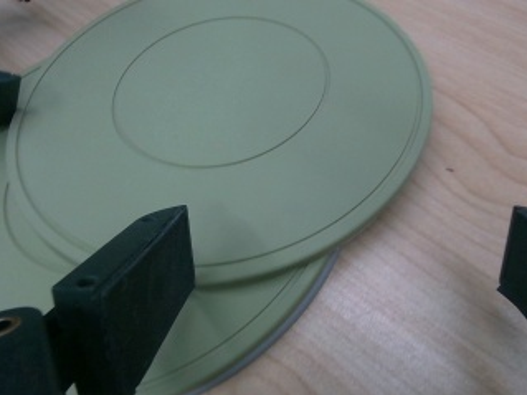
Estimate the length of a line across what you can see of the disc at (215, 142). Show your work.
Actual span ≈ 14.6 cm
Opposite edges: (9, 142), (423, 142)
Span in pixels = 423 - 9 = 414 px
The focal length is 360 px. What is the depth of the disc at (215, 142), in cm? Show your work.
Depth = focal length × actual span / span in pixels = 360 × 14.6 / 414 = 12.7 cm
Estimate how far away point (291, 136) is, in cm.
12.7
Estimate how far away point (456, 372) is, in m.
0.099
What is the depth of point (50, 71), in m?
0.145
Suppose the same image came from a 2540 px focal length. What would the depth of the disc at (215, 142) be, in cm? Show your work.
Depth = focal length × actual span / span in pixels = 2540 × 14.6 / 414 = 89.6 cm
